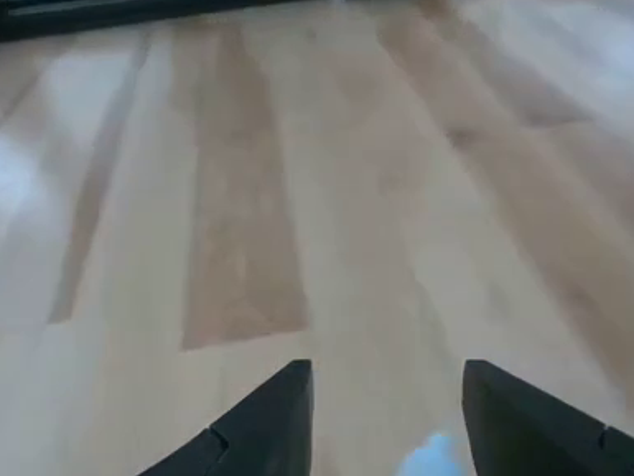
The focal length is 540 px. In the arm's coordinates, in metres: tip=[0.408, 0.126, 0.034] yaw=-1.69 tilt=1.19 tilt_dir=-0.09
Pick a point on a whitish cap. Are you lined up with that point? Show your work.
Whitish cap: pixel (422, 473)
Going straight down, the gripper lands at: (386, 472)
Gap right in the picture ≈ 0.008 m
Gap up in the picture ≈ -0.002 m
Picture right, in the arm's axes = (cos(yaw), sin(yaw)) = (cos(-1.69), sin(-1.69)) = (-0.119, -0.993)
Picture up, in the arm's axes = (-sin(yaw), cos(yaw)) = (0.993, -0.119)
Move = gap right × picture right + gap up × picture up = 0.008 × (-0.119, -0.993) + (-0.002) × (0.993, -0.119) = (-0.003, -0.008) m
Goal = tip + move = (0.408, 0.126) + (-0.003, -0.008) = (0.405, 0.118) m
Distance to move = √((-0.003)² + (-0.008)²) = 0.009 m
Lined up (within 0.02 m)? 0.009 < 0.02, so yes
